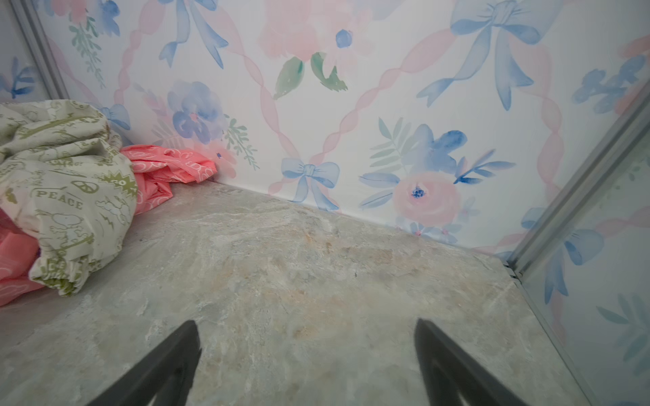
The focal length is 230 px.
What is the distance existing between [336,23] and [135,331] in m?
0.538

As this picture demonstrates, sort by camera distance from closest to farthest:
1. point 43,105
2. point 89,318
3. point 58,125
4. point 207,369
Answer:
point 207,369
point 89,318
point 58,125
point 43,105

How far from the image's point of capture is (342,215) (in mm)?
541

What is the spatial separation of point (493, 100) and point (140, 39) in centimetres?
71.9

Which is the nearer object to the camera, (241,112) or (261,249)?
(261,249)

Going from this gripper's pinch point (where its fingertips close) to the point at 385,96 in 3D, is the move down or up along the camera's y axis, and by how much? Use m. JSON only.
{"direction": "up", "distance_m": 0.242}

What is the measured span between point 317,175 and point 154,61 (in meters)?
0.438

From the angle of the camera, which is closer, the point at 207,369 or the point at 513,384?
the point at 207,369

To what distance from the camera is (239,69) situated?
0.479 meters

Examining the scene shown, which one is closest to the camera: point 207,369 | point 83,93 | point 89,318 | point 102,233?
point 207,369

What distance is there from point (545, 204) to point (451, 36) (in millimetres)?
362

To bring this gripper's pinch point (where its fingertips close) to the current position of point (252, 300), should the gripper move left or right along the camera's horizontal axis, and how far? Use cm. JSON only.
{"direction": "left", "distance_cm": 8.2}

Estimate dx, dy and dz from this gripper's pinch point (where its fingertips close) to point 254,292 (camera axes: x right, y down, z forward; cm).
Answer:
(-8.0, 7.9, 25.6)

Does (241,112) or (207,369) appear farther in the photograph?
(241,112)

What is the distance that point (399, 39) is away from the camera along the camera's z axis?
39.4cm

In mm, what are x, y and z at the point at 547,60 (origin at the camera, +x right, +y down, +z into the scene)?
(380, -211, 360)

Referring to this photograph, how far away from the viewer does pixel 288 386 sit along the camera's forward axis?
260 millimetres

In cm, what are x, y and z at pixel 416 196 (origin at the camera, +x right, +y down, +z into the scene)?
(24.5, -1.3, 51.2)

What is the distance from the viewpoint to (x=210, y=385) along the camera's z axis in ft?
0.827

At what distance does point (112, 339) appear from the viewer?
275 millimetres

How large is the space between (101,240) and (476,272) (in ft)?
2.098

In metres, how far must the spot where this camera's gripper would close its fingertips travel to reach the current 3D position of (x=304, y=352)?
0.236

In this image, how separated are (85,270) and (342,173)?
0.463 meters

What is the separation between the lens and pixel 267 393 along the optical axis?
253 millimetres

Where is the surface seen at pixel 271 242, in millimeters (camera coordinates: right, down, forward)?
(-71, 72, 441)

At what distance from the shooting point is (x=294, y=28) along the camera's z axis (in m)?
0.424

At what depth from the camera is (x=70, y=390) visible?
232mm
